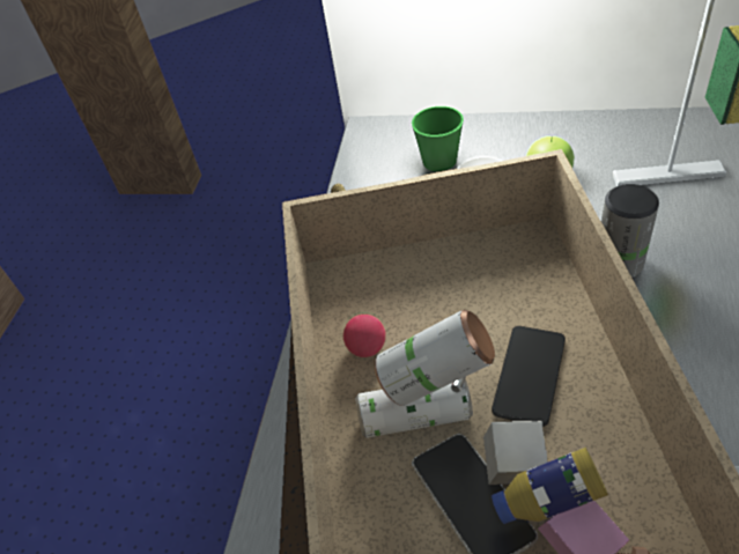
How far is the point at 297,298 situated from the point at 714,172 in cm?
67.9

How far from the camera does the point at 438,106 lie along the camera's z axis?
1166mm

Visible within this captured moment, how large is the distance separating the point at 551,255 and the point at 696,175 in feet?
0.91

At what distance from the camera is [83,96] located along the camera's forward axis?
2.21 m

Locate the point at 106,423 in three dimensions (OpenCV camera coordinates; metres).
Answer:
(-0.704, 0.394, 1.824)

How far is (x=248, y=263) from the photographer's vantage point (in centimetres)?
218.0

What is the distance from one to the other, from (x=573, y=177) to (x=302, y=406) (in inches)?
19.03

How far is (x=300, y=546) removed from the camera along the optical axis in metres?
0.76

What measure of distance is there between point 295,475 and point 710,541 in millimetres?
450

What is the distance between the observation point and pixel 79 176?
2.63m

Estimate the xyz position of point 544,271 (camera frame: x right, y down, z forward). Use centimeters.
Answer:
(24.8, -0.8, 98.9)

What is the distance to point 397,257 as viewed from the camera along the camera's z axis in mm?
1045

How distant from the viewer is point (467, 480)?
77.7 cm

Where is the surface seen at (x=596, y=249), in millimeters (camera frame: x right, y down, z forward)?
(286, -35, 883)

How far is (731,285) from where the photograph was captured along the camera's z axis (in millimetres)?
937

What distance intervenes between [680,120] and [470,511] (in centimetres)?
64.8

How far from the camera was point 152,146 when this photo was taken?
2317 millimetres

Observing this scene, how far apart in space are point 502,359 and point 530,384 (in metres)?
0.06
